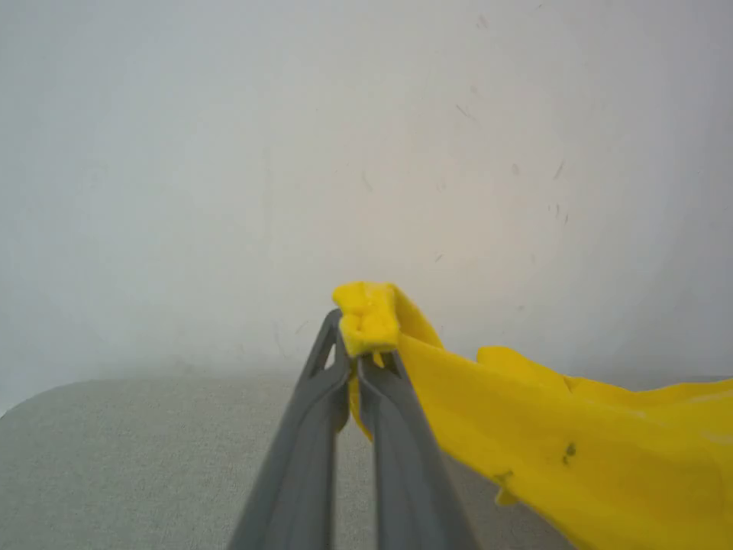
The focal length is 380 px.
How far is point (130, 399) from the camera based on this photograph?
0.39 metres

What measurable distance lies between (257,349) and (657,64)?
0.64 meters

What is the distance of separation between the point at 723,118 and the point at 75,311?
35.55 inches

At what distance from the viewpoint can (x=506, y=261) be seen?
0.54 m

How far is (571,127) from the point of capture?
455 mm

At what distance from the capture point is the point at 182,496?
29.7cm

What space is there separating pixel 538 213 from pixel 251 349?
453 millimetres

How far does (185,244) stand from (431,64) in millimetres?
366

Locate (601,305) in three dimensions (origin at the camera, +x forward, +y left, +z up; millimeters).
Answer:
(604, -375, -49)

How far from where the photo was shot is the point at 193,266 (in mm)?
498

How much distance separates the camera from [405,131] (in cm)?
43.8

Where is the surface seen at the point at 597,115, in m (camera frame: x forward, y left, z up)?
(0.450, -0.281, 0.194)

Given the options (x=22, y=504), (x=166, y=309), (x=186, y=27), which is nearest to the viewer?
(x=22, y=504)

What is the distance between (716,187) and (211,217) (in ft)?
2.27

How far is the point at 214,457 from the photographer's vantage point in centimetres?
33.1

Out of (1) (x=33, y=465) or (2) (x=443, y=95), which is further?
(2) (x=443, y=95)

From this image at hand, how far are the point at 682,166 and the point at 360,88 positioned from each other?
44.5cm

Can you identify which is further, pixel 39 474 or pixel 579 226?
pixel 579 226

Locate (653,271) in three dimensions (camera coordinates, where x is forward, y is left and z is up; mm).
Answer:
(582, -446, 5)

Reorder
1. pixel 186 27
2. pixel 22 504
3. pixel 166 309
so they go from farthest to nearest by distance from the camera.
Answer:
pixel 166 309, pixel 186 27, pixel 22 504

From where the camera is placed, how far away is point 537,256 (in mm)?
543

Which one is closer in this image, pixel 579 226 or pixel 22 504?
pixel 22 504

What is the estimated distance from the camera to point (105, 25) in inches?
14.12
